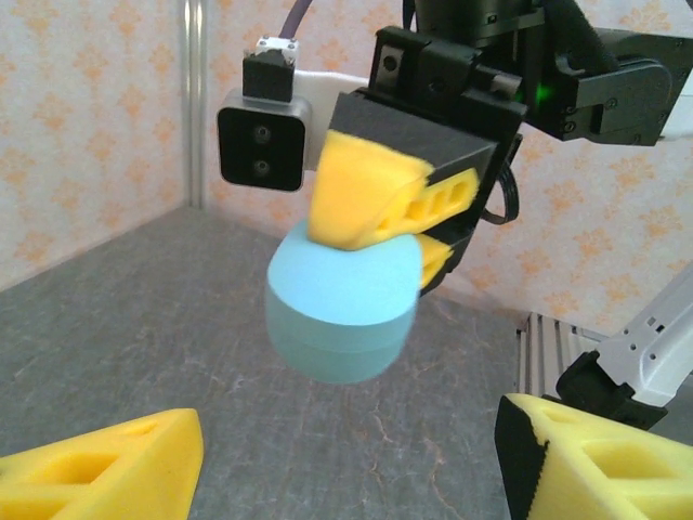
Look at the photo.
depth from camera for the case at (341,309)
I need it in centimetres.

Close to 10.0 centimetres.

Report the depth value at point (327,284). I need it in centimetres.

It's roughly 10.6 centimetres from the lens.

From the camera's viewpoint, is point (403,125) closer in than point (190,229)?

yes

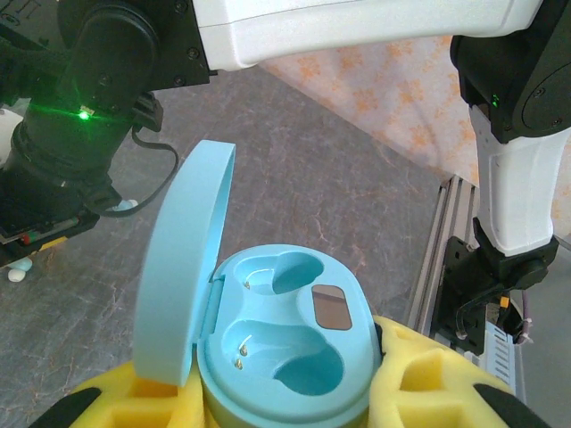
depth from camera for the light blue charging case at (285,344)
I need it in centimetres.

Close to 7.8 centimetres.

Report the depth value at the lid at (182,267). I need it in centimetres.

It's roughly 5.7 centimetres from the lens.

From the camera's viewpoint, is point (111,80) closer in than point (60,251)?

yes

